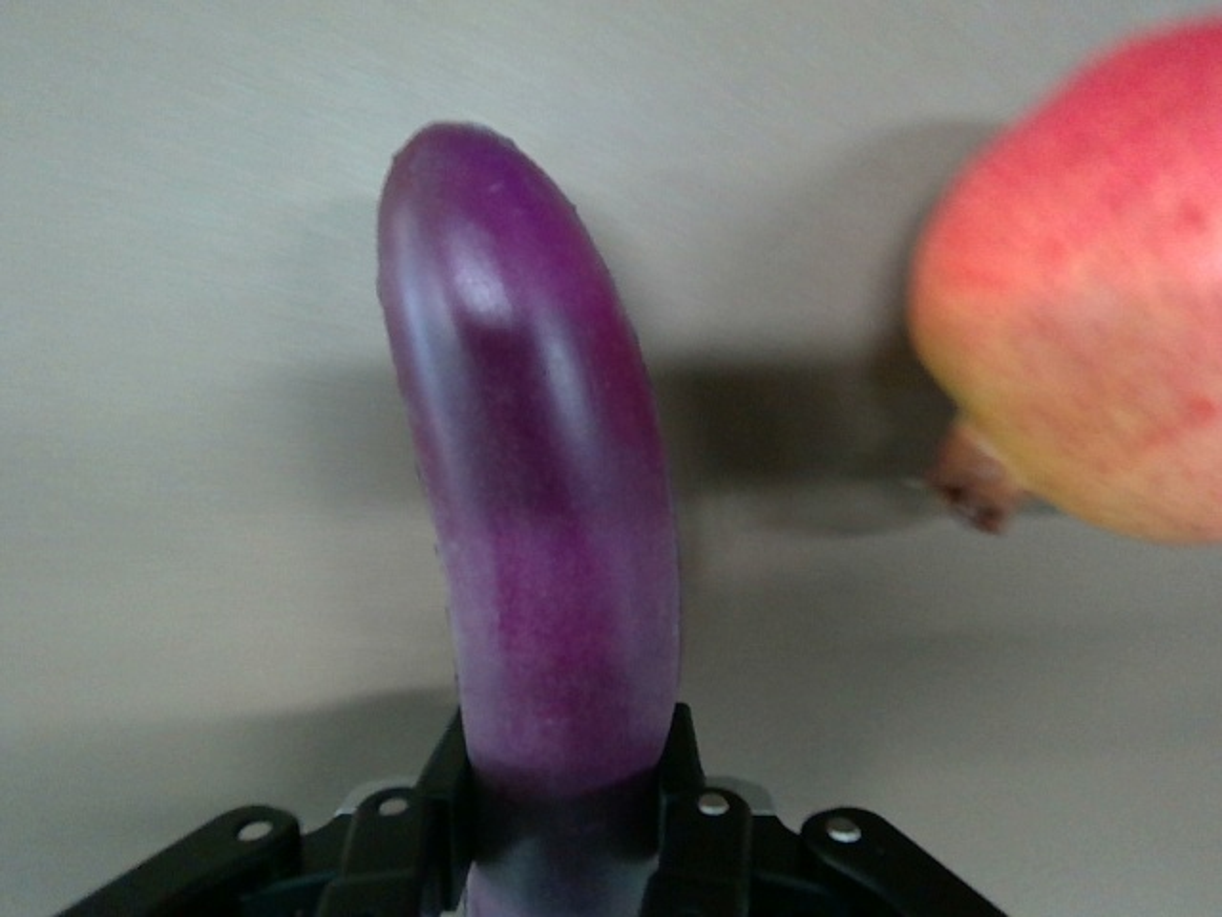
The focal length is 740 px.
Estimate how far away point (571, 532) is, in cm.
10.6
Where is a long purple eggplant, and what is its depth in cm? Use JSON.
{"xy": [524, 383], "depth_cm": 9.9}
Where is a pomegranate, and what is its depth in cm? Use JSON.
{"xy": [1066, 300], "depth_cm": 9.3}
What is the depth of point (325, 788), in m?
0.168
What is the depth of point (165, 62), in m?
0.132
